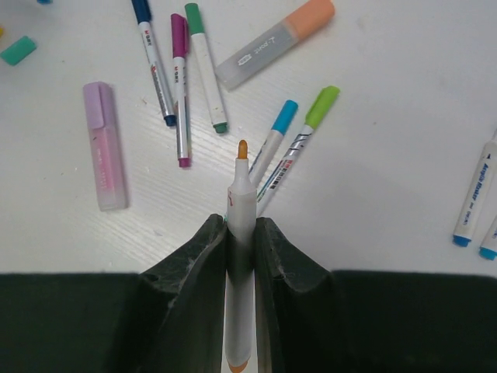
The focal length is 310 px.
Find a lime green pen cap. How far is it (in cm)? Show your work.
Location: (328, 95)
Edges: (308, 125), (334, 86)
Apparent size = sqrt((334 - 308)**2 + (125 - 86)**2) = 47 px
Real size ~ 4.1 cm
Depth = focal length * real size / apparent size = 310 * 4.1 / 47 = 27.0 cm
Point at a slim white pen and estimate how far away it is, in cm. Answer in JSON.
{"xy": [242, 193], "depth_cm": 13.4}
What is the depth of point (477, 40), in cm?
26.9
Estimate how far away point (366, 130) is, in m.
0.269
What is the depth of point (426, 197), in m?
0.263
